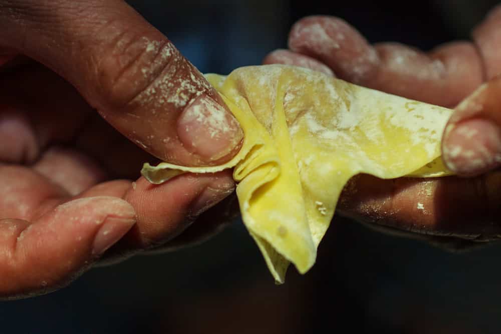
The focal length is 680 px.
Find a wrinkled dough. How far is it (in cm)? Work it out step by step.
Position in the image: (312, 152)
Endpoints: (149, 180), (450, 110)
Size in pixels = √((450 - 149)² + (180 - 110)²) = 309 px
Actual size ≈ 7.6 cm
Distance = focal length · actual size / size in pixels = 680 · 7.6 / 309 = 16.7 cm
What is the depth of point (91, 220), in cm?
16.4
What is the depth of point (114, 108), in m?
0.16
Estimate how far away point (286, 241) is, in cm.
15.2
